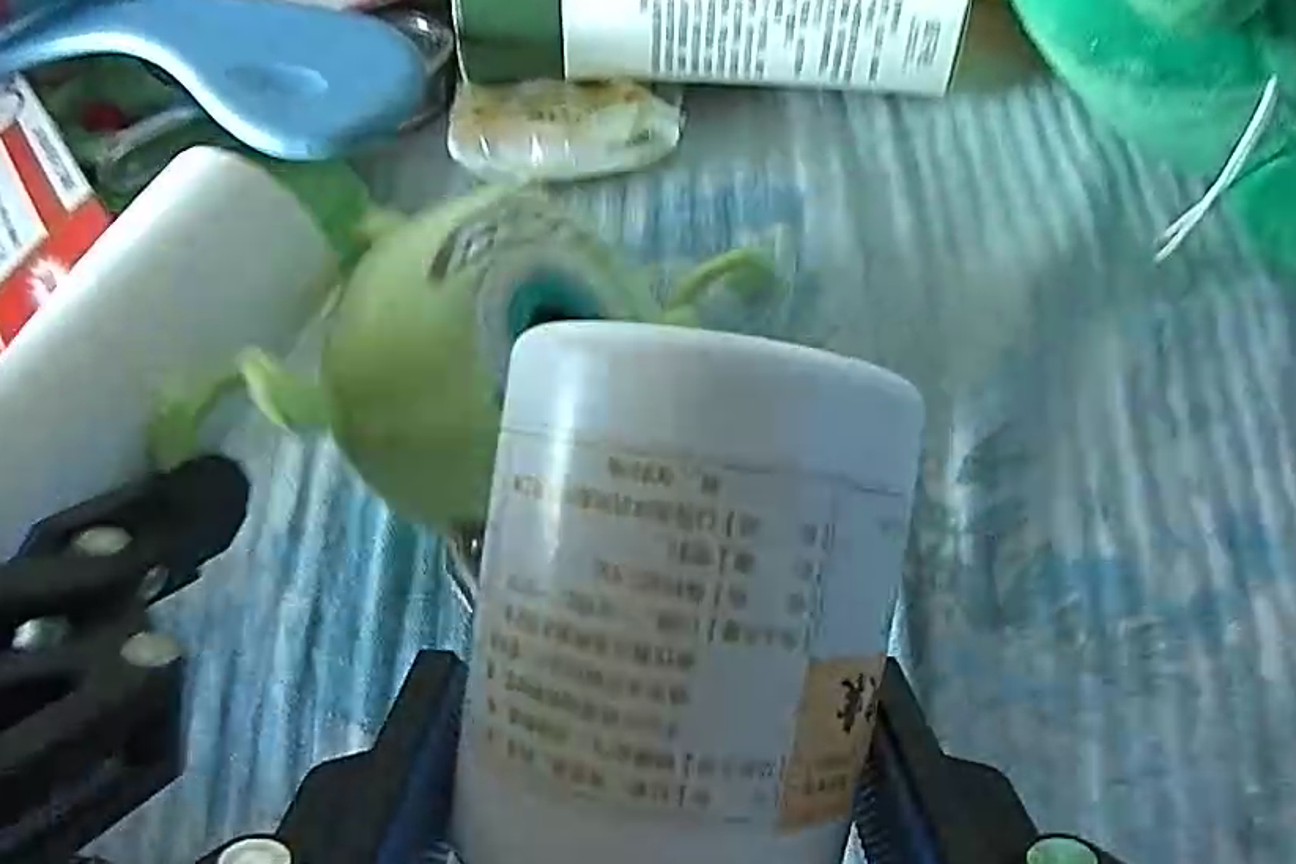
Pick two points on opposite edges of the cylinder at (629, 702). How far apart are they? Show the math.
Real span: about 4.2 cm
Edge pixels: (472, 680), (869, 736)
Span in pixels = sqrt((869 - 472)^2 + (736 - 680)^2) = 401 px
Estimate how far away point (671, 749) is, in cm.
8.8
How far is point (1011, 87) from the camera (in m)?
0.265
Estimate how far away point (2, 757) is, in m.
0.075
